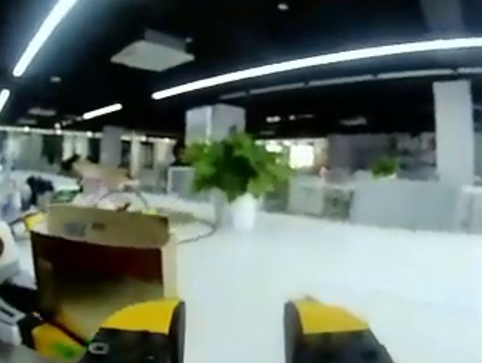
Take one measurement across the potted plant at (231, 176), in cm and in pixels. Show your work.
True size ≈ 28.4 cm
Endpoints: (188, 147), (259, 196)
Size in pixels = √((259 − 188)² + (196 − 147)²) = 86 px
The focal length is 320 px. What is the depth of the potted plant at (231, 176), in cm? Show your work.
Depth = focal length × true size / size in pixels = 320 × 28.4 / 86 = 105.7 cm
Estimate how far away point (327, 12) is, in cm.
319.0
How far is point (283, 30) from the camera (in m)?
3.70
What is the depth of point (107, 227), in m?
0.25
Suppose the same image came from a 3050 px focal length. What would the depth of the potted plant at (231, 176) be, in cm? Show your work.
Depth = focal length × true size / size in pixels = 3050 × 28.4 / 86 = 1007.2 cm
